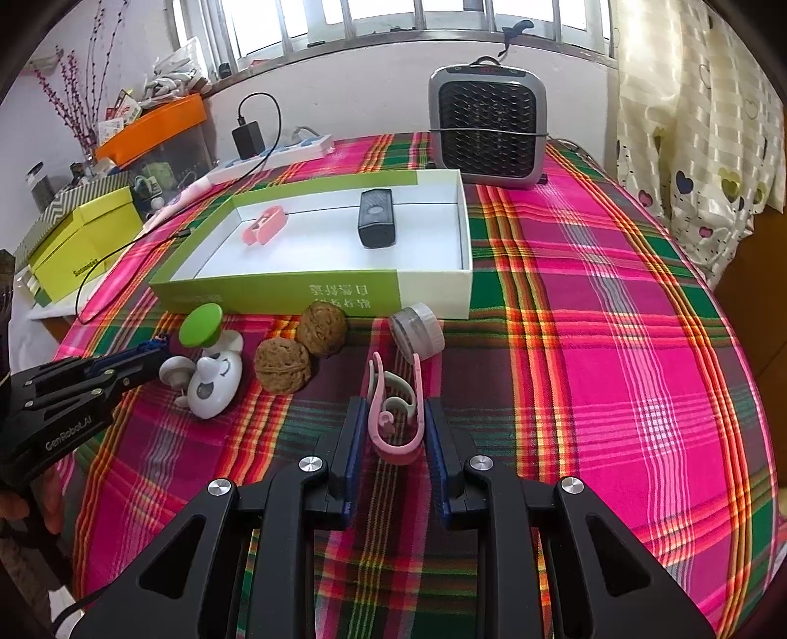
Toward the small jar located at [418, 334], the grey heater located at [487, 132] must move in the image in this vertical direction: down.
the small jar located at [418, 334] is the destination; in depth from the camera, the grey heater located at [487, 132] goes closer
